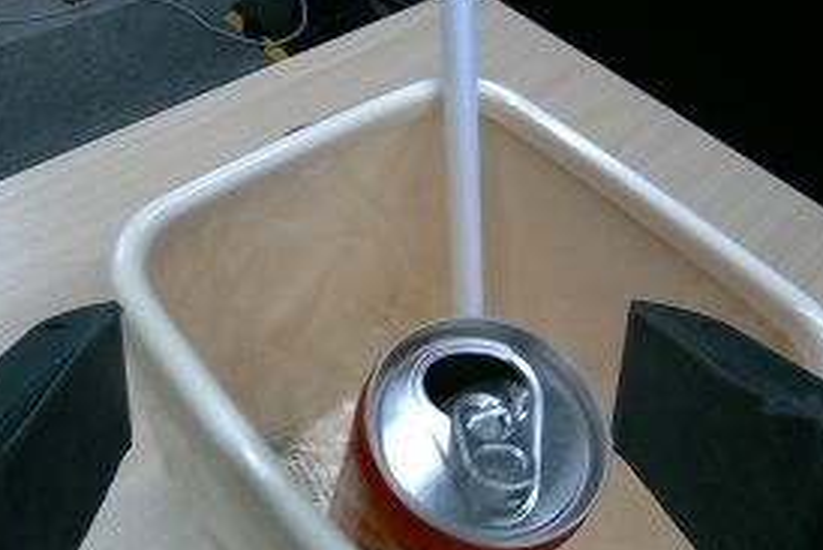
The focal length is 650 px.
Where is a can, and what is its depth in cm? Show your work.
Pixel: (473, 473)
Edges: (375, 366), (553, 545)
Size in the image = √((553 - 375)² + (545 - 366)²) = 252 px
True size ≈ 5.2 cm
Depth = focal length × true size / size in the image = 650 × 5.2 / 252 = 13.4 cm
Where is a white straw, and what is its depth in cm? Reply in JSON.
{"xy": [464, 175], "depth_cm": 21.5}
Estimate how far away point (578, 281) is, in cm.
23.9
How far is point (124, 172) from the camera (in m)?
0.383
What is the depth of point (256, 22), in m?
1.541
